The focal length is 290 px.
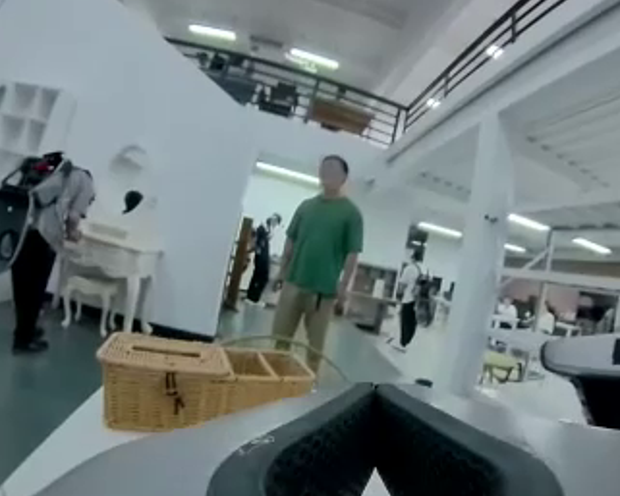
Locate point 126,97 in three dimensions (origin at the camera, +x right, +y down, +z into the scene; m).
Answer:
(-1.793, -1.396, 2.471)

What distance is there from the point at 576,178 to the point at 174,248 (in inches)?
172.14

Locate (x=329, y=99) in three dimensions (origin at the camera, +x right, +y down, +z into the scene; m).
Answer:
(0.257, -2.456, 4.516)

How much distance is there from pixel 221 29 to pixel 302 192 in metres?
5.171

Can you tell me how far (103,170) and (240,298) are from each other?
2.914m

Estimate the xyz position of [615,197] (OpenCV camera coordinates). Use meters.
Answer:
(1.489, -0.249, 0.959)

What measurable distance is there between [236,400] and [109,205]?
273.8 cm

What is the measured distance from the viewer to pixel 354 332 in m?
4.277

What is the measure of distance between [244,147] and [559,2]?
313.6 cm

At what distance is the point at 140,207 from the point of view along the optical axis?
8.255 feet

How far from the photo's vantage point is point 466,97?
7.338 feet

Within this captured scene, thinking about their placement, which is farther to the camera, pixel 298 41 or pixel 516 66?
pixel 298 41

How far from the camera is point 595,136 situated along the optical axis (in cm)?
185.7

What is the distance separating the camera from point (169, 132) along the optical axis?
8.392 ft

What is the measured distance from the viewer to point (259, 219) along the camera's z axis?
5192 millimetres

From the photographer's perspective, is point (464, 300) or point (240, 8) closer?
point (464, 300)

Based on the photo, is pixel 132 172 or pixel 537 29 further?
pixel 132 172

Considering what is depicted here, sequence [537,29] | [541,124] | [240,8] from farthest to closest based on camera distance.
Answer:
[240,8]
[541,124]
[537,29]

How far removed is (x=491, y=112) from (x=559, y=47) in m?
0.747

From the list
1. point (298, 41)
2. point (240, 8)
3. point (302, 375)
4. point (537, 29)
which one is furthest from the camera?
point (298, 41)

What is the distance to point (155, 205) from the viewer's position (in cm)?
254.3

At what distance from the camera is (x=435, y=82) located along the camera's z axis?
3.604 meters

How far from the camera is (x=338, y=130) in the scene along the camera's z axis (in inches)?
181.34
